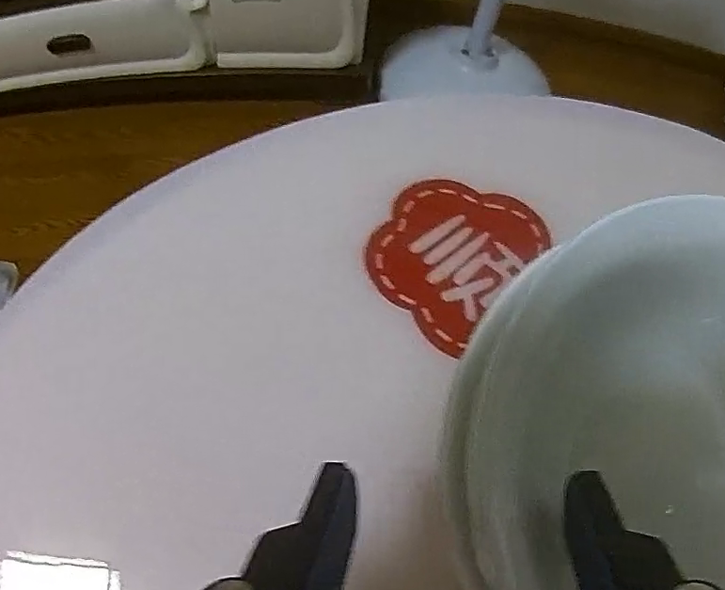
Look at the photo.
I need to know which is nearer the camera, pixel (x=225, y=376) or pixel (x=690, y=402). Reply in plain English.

Pixel (x=225, y=376) and pixel (x=690, y=402) differ in depth, and the closer of them is pixel (x=690, y=402).

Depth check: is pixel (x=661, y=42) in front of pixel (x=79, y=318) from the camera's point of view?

No.

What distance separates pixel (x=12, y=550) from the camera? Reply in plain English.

From where the picture was taken, pixel (x=12, y=550) is about 17.3 centimetres away.

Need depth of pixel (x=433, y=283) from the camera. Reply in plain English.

The range from the camera to pixel (x=433, y=283) is 22.7 centimetres.

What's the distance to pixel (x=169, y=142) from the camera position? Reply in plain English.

Looking through the camera, pixel (x=169, y=142) is about 115.4 centimetres away.

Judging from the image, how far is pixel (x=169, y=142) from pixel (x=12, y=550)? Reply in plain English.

The distance separating pixel (x=169, y=142) and pixel (x=12, y=550) is roughly 109.1 centimetres.

